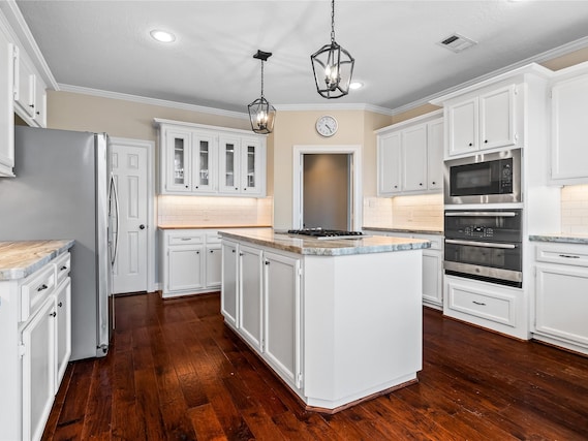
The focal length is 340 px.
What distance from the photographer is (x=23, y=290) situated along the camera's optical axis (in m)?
1.37

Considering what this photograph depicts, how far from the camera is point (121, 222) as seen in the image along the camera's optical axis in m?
4.49

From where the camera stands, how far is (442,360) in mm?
2567

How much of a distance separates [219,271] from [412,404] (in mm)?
3234

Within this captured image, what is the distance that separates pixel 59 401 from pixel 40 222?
1.16 m

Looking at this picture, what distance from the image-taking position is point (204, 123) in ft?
16.6

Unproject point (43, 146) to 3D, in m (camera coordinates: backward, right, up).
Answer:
(-2.35, -1.73, 0.52)

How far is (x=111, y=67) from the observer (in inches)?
144

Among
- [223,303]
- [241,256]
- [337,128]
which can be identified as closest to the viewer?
[241,256]

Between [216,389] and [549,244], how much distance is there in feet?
9.39

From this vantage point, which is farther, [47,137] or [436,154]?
[436,154]

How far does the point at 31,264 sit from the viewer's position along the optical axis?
1.39 m

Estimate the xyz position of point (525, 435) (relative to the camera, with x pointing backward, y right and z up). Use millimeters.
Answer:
(-1712, 1149, -1068)

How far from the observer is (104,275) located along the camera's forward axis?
2578 millimetres

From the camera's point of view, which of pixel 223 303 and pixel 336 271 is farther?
pixel 223 303

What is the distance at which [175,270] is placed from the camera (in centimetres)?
441

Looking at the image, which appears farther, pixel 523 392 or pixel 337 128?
pixel 337 128

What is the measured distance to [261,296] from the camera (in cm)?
237

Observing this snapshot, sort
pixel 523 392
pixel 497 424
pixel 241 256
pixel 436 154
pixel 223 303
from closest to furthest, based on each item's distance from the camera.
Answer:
pixel 497 424 < pixel 523 392 < pixel 241 256 < pixel 223 303 < pixel 436 154

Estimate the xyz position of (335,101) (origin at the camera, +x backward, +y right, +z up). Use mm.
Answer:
(-4795, 577, 1665)

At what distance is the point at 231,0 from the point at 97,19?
3.78 feet

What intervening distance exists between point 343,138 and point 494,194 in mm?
2267

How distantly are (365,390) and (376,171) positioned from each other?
3553 millimetres
